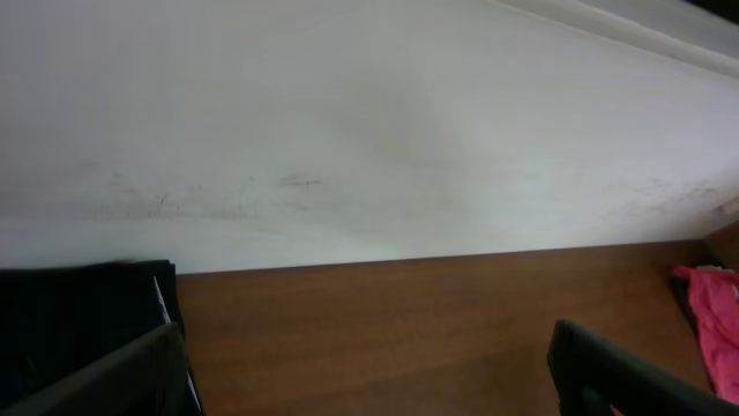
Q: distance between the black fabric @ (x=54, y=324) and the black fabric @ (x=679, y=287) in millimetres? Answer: Approximately 1004 mm
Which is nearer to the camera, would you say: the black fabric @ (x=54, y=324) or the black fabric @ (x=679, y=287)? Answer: The black fabric @ (x=54, y=324)
